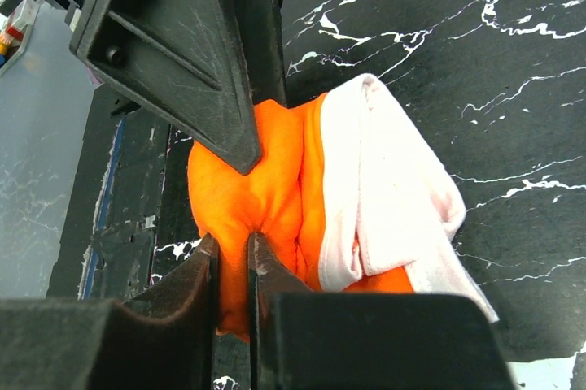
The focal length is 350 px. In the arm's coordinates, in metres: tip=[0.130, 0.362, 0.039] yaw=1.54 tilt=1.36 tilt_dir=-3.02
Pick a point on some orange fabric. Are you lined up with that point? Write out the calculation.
Orange fabric: pixel (268, 202)
Spot straight below the gripper: (236, 240)
Gap right in the image ≈ 0.018 m
Gap up in the image ≈ 0.012 m
Image right, in the arm's axes = (cos(yaw), sin(yaw)) = (cos(1.54), sin(1.54)) = (0.031, 1.000)
Image up, in the arm's axes = (-sin(yaw), cos(yaw)) = (-1.000, 0.031)
Move = gap right × image right + gap up × image up = 0.018 × (0.031, 1.000) + 0.012 × (-1.000, 0.031) = (-0.011, 0.018) m
Target = tip + move = (0.130, 0.362) + (-0.011, 0.018) = (0.119, 0.380) m
Distance to move = √((-0.011)² + 0.018²) = 0.021 m
Lined up (within 0.02 m)? 0.021 ≥ 0.02, so no
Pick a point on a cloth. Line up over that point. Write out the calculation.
Cloth: pixel (347, 195)
Spot straight below the gripper: (236, 240)
Gap right in the image ≈ 0.047 m
Gap up in the image ≈ 0.010 m
Image right, in the arm's axes = (cos(yaw), sin(yaw)) = (cos(1.54), sin(1.54)) = (0.031, 1.000)
Image up, in the arm's axes = (-sin(yaw), cos(yaw)) = (-1.000, 0.031)
Move = gap right × image right + gap up × image up = 0.047 × (0.031, 1.000) + 0.010 × (-1.000, 0.031) = (-0.009, 0.047) m
Target = tip + move = (0.130, 0.362) + (-0.009, 0.047) = (0.121, 0.409) m
Distance to move = √((-0.009)² + 0.047²) = 0.048 m
Lined up to begin with (within 0.02 m)? 0.048 ≥ 0.02, so no
